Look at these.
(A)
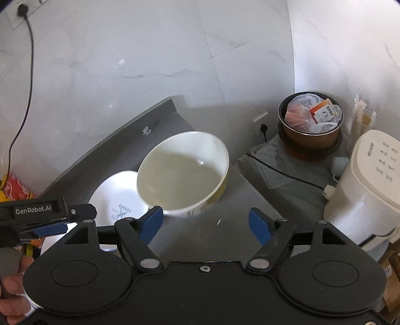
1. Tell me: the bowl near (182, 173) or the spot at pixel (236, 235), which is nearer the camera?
the spot at pixel (236, 235)
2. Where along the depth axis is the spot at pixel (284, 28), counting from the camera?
20.9 inches
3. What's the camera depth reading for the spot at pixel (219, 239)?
11.0 inches
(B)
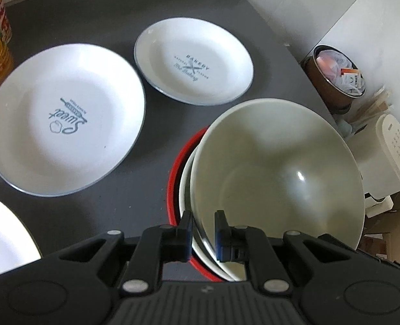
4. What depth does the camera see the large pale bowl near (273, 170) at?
8.9 inches
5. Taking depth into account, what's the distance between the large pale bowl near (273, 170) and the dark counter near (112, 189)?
7.0 inches
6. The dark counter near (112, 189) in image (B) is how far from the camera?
10.3 inches
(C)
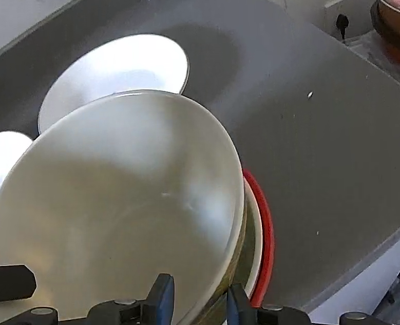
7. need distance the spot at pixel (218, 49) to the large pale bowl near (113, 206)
11.0 inches
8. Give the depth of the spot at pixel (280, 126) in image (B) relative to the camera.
8.0 inches
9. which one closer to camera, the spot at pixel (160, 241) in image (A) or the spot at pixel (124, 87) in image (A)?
the spot at pixel (160, 241) in image (A)
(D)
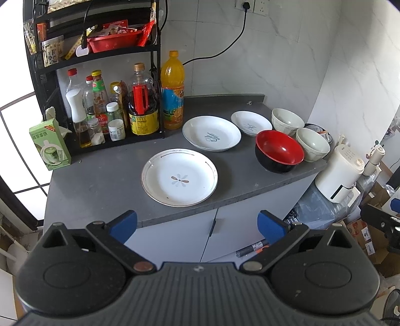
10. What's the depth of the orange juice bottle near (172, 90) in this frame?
22.9 inches
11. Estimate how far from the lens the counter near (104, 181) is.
20.0 inches
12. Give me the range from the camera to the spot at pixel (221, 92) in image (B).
13.5 inches
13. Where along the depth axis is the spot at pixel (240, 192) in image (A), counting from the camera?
12.6 inches
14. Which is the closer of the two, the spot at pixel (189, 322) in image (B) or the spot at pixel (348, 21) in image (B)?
the spot at pixel (189, 322) in image (B)
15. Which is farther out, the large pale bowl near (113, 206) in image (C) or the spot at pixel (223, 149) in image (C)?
the large pale bowl near (113, 206) in image (C)
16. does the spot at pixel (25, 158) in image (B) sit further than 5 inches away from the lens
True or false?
true
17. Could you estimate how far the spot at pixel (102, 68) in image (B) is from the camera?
11.3 inches
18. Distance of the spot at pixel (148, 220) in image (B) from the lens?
10.3 inches
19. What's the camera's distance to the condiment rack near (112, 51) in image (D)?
16.4 inches
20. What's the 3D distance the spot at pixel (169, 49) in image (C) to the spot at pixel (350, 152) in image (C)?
8.8 inches
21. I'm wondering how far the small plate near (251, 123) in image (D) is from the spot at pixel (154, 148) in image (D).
16.9 inches
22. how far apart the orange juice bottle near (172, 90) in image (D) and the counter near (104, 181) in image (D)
14.1 inches
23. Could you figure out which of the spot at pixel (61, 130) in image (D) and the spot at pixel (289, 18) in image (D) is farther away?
the spot at pixel (289, 18) in image (D)
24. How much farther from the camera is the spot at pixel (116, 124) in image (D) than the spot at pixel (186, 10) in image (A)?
8.4 inches
